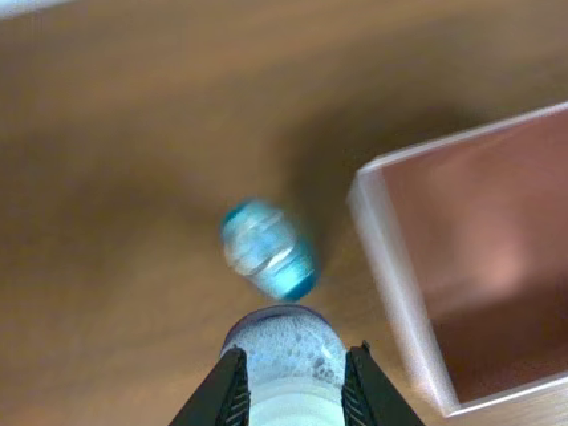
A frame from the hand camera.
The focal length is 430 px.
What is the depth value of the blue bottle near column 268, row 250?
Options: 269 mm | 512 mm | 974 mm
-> 269 mm
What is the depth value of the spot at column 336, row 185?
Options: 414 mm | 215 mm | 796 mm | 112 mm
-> 414 mm
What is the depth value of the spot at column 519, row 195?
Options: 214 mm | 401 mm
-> 401 mm
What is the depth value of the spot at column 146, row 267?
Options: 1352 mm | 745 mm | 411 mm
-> 411 mm
